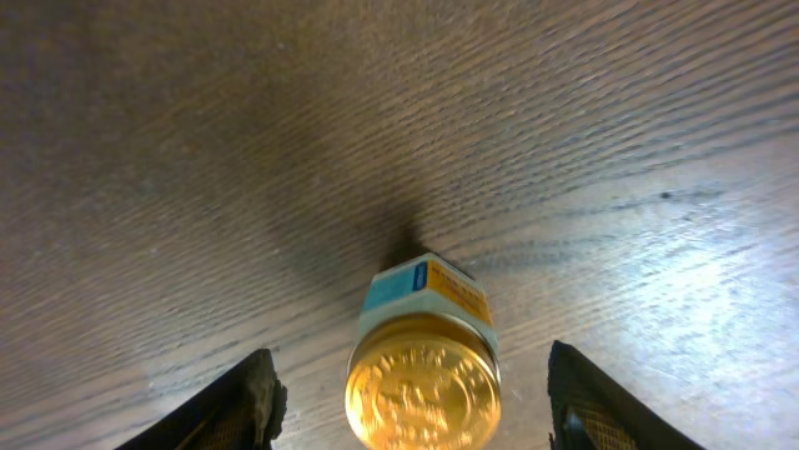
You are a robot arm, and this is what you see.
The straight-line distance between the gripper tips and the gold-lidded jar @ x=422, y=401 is 0.4 in.
